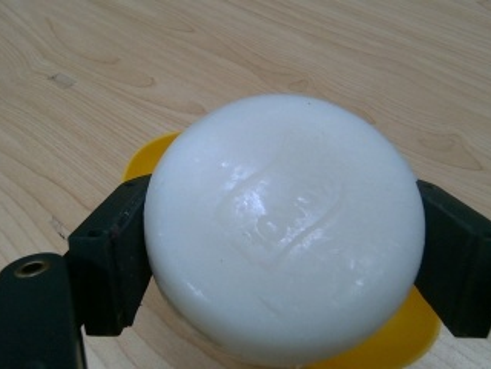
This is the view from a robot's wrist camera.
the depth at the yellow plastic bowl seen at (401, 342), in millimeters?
~104 millimeters.
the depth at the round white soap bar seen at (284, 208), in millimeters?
~73 millimeters.
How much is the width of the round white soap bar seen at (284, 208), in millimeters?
~63 millimeters.
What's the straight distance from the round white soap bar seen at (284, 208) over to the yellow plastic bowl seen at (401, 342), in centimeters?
~6.8 centimeters.
